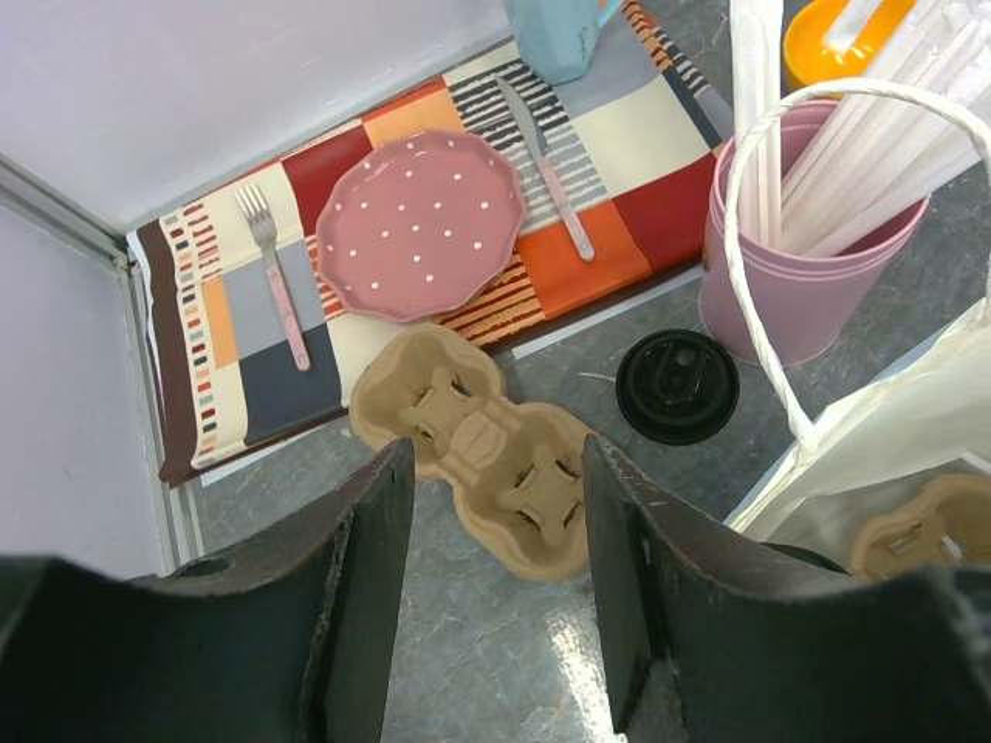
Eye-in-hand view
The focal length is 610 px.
Looking through the camera, the pink cup at (807, 297) is about 34 centimetres away.
Looking through the camera, the round black lid at (675, 380) is about 44 centimetres away.
Looking through the camera, the brown cup carrier at (507, 455) is about 42 centimetres away.
For the fingers to line up with the pink cup at (807, 297), the hand should shift 17 centimetres to the right.
The round black lid at (675, 380) is positioned to the gripper's right.
